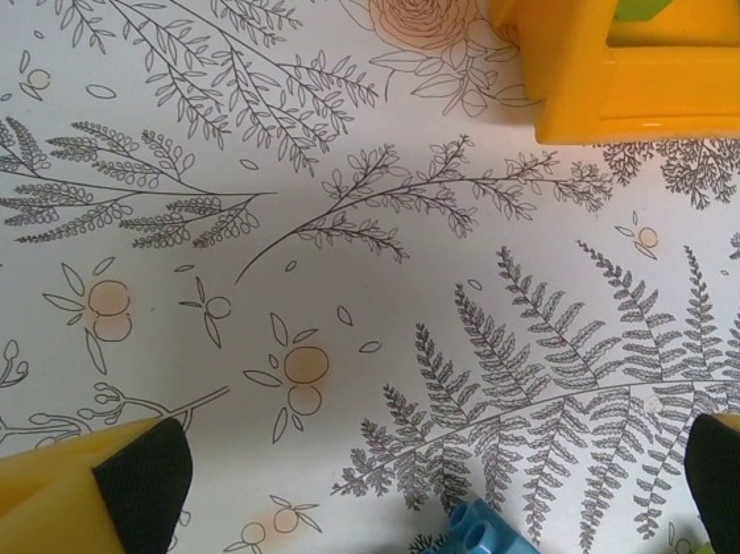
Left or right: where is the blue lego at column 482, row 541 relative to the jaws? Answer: Right
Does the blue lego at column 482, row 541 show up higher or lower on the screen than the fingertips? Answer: Lower
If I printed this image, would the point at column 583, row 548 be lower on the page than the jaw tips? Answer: Yes
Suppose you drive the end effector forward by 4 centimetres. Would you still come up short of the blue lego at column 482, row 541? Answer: No
